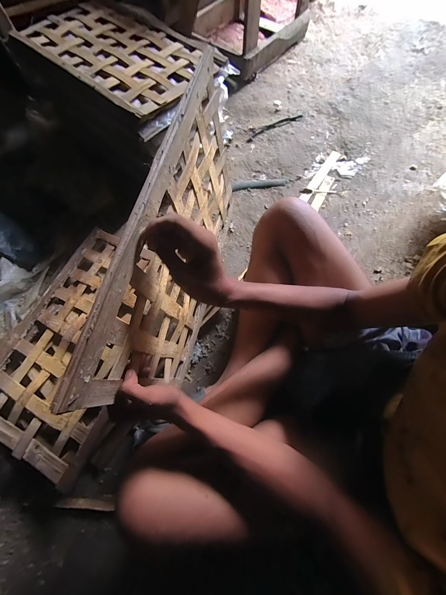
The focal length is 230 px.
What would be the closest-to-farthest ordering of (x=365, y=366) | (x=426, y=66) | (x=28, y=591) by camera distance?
(x=365, y=366) → (x=28, y=591) → (x=426, y=66)

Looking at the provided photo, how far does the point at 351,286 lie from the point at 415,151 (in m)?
0.723

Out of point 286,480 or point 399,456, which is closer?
point 399,456

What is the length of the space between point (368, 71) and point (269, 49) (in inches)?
16.97

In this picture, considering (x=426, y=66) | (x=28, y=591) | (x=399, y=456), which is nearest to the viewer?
(x=399, y=456)

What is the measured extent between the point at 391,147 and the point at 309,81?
50.1 cm

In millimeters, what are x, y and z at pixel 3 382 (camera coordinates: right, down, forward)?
(-508, 196, 524)

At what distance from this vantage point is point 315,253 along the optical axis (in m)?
0.453

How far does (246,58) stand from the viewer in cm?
92.4

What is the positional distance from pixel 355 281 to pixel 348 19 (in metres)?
1.550

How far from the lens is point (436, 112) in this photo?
85.5 centimetres

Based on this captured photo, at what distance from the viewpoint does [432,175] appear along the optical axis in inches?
29.21

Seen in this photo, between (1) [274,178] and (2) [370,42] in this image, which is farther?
(2) [370,42]

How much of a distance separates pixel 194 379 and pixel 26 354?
40.8 centimetres

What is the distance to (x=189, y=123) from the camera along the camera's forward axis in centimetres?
33.4

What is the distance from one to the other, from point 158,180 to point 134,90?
0.485 metres

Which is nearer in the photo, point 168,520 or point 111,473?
point 168,520

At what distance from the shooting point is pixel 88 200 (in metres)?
0.754

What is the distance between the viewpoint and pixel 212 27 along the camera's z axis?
111.8 cm

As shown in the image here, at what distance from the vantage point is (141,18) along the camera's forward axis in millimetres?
706

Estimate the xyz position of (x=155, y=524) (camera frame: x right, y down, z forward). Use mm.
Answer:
(-85, 287, 287)

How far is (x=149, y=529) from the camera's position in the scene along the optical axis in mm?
284

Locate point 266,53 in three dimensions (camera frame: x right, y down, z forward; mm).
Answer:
(189, -1059, 986)
